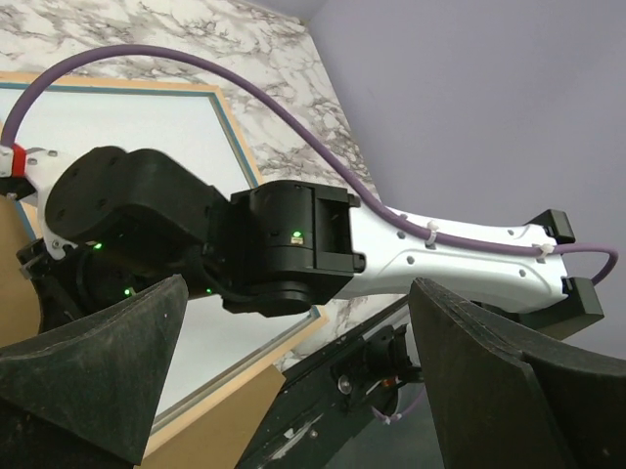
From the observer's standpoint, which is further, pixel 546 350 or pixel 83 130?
pixel 83 130

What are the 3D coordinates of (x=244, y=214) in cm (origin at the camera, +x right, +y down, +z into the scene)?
(-4.8, -1.7, 25.9)

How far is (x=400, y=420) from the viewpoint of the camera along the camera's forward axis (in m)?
0.695

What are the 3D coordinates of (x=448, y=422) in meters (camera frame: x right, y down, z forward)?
(0.038, 0.052, 0.108)

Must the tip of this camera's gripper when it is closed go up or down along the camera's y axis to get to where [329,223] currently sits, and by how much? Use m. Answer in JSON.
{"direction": "up", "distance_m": 0.029}

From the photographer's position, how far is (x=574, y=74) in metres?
0.665

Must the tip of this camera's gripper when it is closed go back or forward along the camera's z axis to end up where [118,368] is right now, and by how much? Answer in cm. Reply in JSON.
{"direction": "back", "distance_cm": 5.2}

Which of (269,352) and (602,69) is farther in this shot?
(602,69)

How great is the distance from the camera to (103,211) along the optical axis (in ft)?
0.624

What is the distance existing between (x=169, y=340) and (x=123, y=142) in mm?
458

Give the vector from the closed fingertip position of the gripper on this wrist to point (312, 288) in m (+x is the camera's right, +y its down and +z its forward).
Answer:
(0.004, 0.013, 0.097)

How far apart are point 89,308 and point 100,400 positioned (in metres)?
0.226

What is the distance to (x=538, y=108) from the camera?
2.325ft

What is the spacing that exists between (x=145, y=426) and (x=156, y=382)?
1.3 cm

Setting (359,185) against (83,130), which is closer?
(359,185)

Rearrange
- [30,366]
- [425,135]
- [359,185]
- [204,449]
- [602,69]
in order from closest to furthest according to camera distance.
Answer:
[30,366]
[359,185]
[204,449]
[602,69]
[425,135]

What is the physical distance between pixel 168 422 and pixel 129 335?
0.366 metres

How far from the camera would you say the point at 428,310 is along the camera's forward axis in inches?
4.87

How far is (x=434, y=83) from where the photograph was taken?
817mm

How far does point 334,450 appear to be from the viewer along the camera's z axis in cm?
56.9

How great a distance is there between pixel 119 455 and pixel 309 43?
100.8 cm

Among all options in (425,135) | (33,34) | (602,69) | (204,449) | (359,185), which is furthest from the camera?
(425,135)

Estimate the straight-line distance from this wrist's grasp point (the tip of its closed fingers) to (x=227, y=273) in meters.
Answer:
0.107

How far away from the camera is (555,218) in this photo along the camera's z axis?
30.9 centimetres

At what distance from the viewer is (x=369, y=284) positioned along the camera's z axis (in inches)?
10.14

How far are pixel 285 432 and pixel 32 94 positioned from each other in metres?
0.480

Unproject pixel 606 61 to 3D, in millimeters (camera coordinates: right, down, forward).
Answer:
(488, -299, 635)
